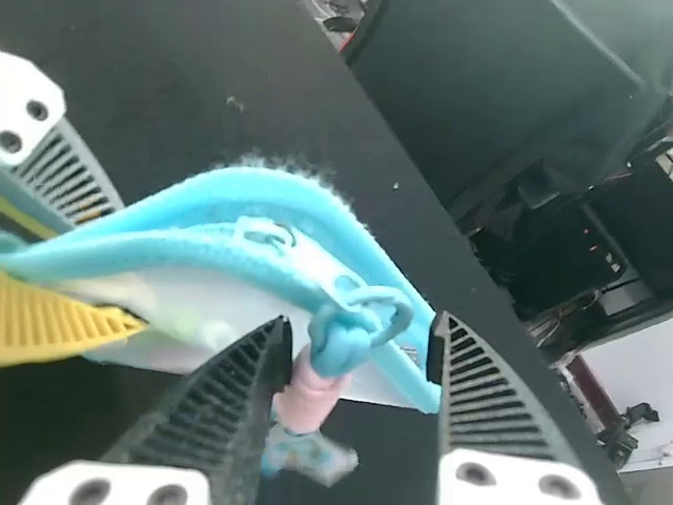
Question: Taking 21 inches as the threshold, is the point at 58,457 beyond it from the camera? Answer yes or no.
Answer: no

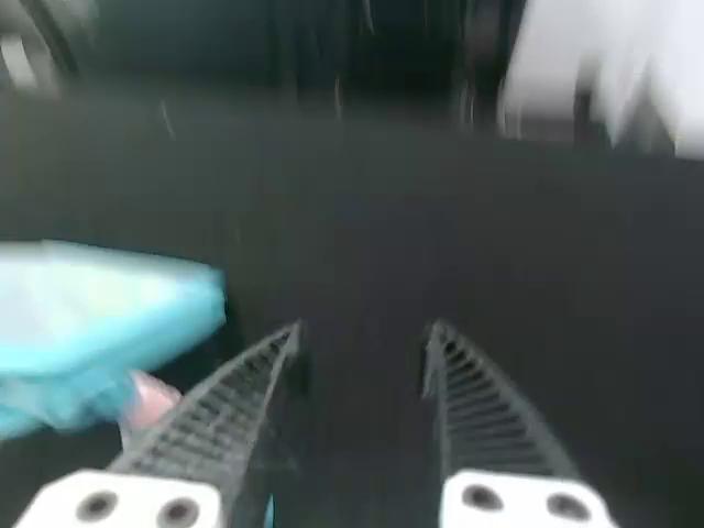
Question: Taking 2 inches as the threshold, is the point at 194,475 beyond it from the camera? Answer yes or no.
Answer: yes

